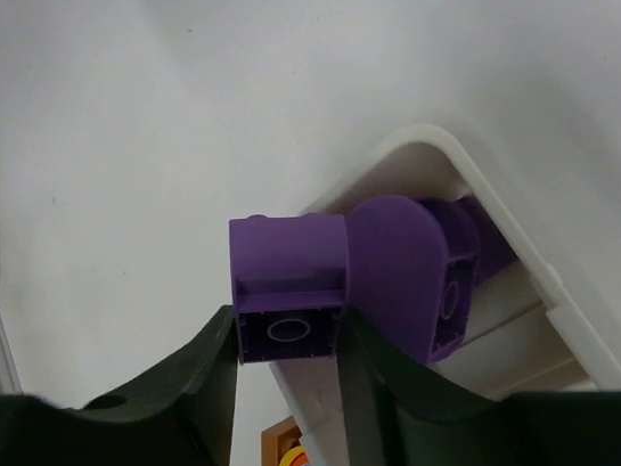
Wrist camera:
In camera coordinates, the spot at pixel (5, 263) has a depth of 16.1 in.
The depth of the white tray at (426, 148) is 5.5 in.
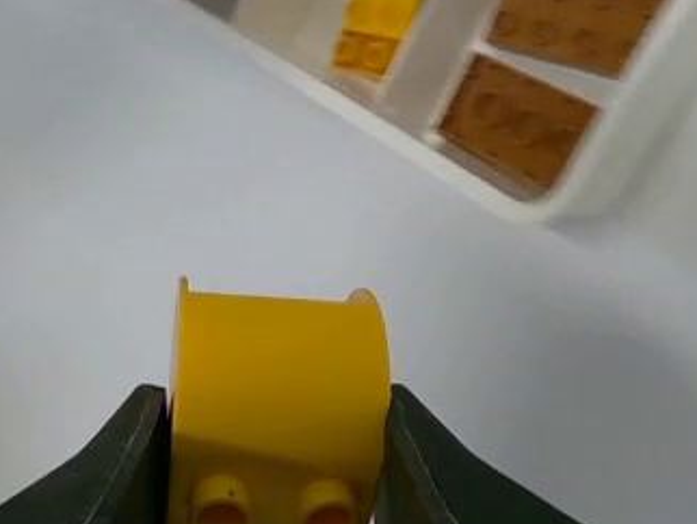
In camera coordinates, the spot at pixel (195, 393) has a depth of 4.8 in.
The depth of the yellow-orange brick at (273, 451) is 4.9 in.
